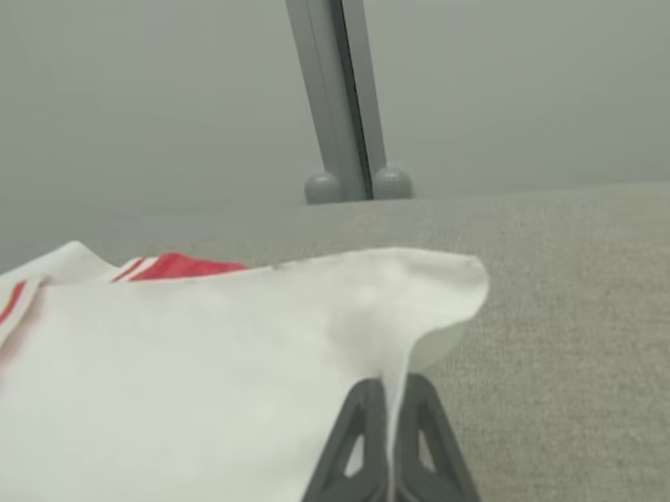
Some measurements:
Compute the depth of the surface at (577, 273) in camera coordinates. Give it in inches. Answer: 8.7
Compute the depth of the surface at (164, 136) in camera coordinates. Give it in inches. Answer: 26.3
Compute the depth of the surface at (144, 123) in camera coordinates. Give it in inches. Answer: 26.2
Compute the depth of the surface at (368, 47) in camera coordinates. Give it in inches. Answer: 22.8
